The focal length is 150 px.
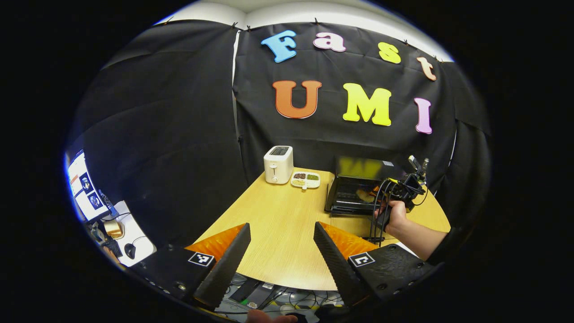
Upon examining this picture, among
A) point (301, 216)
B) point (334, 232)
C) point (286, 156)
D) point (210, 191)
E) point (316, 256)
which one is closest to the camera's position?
point (334, 232)

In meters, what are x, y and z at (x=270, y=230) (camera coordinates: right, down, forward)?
(-0.051, 0.234, 0.407)

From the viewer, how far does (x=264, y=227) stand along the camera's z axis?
16.53 inches

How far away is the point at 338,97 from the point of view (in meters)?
0.71

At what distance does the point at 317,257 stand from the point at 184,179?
26.68 inches

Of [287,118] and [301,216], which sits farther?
[287,118]

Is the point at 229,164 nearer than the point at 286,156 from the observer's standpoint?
No

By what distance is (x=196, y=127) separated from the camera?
1.900 ft

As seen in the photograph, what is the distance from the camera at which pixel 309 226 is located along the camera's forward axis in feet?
1.41

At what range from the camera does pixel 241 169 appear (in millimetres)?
962

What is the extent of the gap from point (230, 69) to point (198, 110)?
1.199 ft

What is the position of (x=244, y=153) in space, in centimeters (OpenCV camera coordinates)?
(-28.2, -8.7, 93.8)

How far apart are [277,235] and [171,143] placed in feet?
1.98

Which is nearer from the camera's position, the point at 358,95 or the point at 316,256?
the point at 316,256

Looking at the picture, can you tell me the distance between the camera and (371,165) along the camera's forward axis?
48.1 centimetres

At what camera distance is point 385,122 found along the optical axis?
685mm

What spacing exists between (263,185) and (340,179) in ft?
1.20

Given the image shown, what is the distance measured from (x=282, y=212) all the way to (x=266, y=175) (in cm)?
24.2

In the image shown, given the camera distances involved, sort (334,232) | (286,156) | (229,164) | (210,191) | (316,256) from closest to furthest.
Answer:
(334,232)
(316,256)
(286,156)
(210,191)
(229,164)

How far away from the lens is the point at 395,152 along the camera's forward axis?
714 millimetres

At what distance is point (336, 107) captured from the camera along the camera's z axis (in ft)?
2.44

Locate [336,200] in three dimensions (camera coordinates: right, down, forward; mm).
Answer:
(176, 142, 473)

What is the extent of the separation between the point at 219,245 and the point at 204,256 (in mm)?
26
